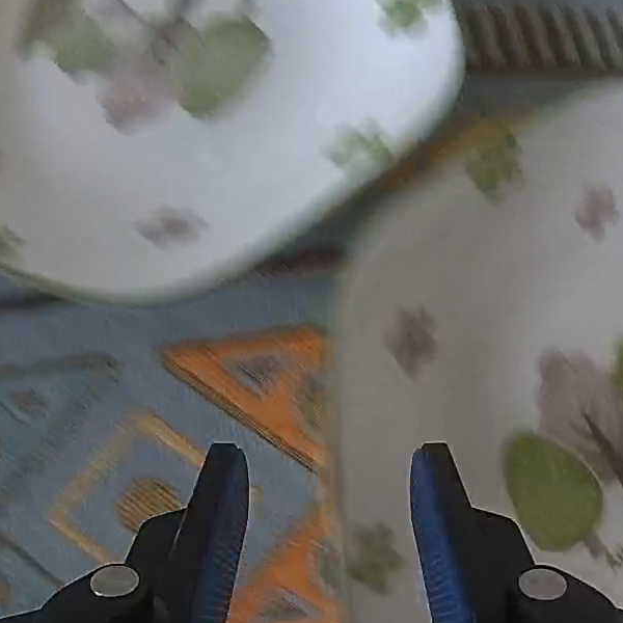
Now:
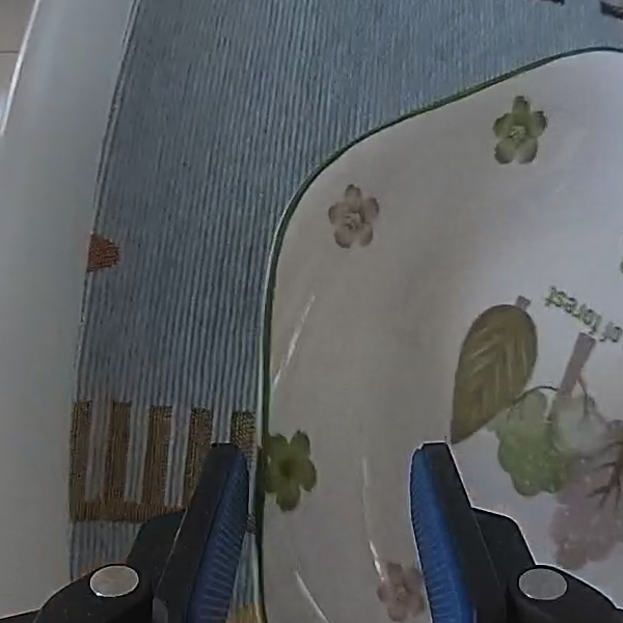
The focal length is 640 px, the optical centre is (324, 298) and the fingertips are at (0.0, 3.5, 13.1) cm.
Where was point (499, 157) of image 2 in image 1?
out of view
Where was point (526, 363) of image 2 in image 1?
out of view
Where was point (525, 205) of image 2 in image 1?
out of view
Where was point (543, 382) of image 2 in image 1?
[87, 5]
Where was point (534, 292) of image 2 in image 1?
out of view
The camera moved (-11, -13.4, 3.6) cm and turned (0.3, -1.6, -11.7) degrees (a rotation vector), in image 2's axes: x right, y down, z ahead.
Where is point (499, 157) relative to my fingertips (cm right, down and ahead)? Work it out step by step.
Same point in image 1: out of view, so can't triangulate
Estimated depth ≈ 15.2 cm
Right of the camera ≈ 4.4 cm
Down from the camera ≈ -3.5 cm
From the fingertips = (right, down, depth) - fingertips = (4.4, -3.5, 15.2) - (0.0, 3.5, 13.1) = (4.4, -7.0, 2.1) cm
If I closed now, would that point be between the fingertips? no
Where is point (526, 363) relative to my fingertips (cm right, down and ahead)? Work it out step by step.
Same point in image 1: out of view, so can't triangulate
Estimated depth ≈ 16.0 cm
Right of the camera ≈ 5.3 cm
Down from the camera ≈ 1.7 cm
From the fingertips = (right, down, depth) - fingertips = (5.3, 1.7, 16.0) - (0.0, 3.5, 13.1) = (5.3, -1.8, 2.9) cm
If I closed now, would that point be between the fingertips? no
